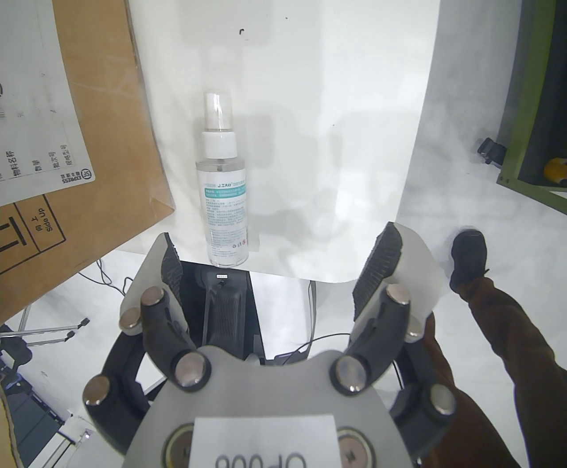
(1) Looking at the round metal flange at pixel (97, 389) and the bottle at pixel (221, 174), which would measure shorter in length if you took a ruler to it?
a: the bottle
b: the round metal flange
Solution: b
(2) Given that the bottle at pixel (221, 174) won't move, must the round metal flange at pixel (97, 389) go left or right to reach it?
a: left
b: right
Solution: b
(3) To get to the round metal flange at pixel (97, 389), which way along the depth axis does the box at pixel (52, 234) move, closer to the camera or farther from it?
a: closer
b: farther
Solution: a
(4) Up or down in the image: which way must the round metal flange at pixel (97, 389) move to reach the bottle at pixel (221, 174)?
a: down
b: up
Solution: b
